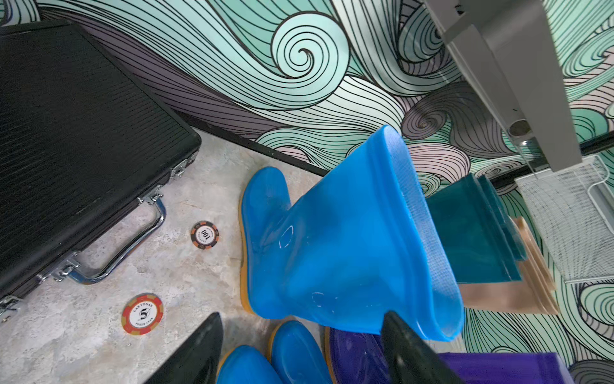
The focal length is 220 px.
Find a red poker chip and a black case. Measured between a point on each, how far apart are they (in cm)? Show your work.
Red poker chip: at (144, 311), depth ~ 25.4 cm
Black case: at (94, 143), depth ~ 23.8 cm
Gap across the image ~ 18.7 cm
Depth gap = 25.4 - 23.8 = 1.6 cm
Distance = sqrt(gap across the image**2 + depth gap**2) = sqrt(18.7**2 + 1.6**2) = 18.8 cm
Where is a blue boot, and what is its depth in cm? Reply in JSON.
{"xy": [344, 258], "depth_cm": 18.6}
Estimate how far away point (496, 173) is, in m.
0.709
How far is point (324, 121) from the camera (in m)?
0.464
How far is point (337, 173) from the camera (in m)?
0.219
